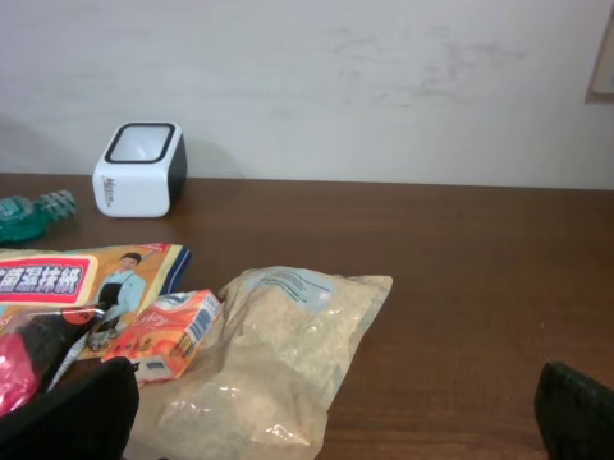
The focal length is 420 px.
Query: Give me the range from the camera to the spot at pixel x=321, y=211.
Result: 54.2 centimeters.
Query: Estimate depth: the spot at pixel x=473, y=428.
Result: 26.5 centimeters.
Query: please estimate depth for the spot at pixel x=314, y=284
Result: 34.8 centimeters.
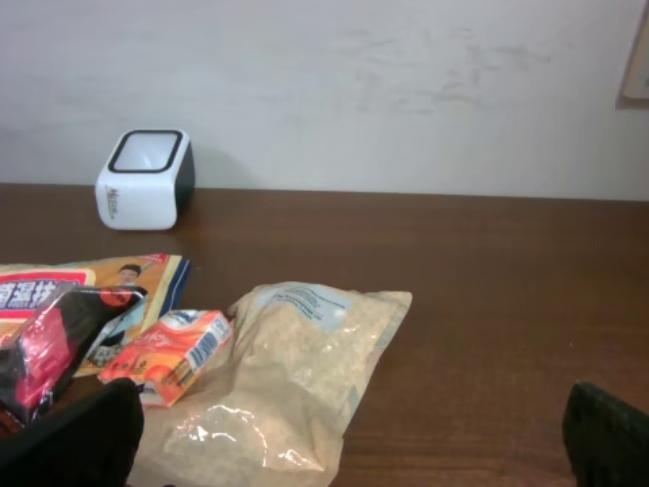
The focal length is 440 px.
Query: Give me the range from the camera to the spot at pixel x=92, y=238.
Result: 51.5 centimeters.
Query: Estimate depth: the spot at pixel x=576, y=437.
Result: 8.7 centimeters.
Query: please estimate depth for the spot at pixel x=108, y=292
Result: 35.2 centimeters.
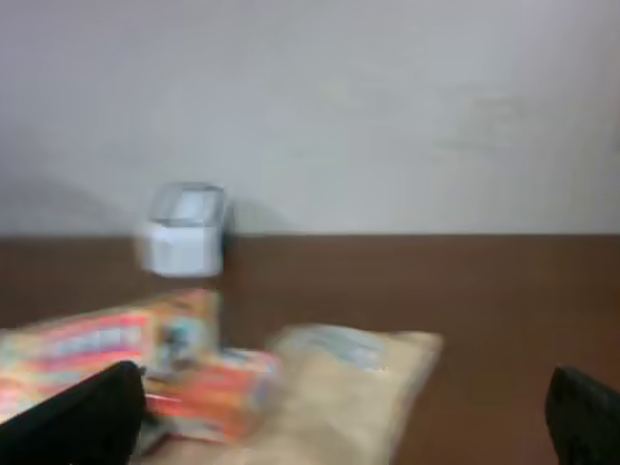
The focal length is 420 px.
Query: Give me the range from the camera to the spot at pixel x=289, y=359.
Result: 35.0 centimeters.
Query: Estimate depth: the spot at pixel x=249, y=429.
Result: 29.0 centimeters.
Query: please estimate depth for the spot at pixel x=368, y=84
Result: 55.5 centimeters.
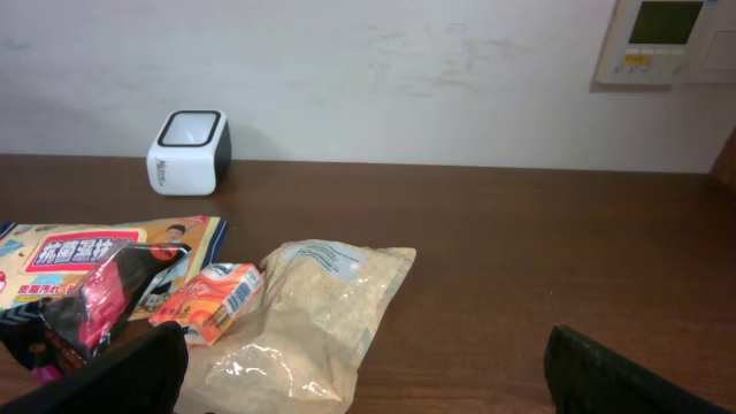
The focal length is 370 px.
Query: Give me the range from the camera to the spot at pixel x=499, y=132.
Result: 60.2 centimeters.
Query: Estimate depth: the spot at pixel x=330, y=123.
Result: 60.2 centimeters.
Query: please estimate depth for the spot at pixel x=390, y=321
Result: 32.4 centimeters.
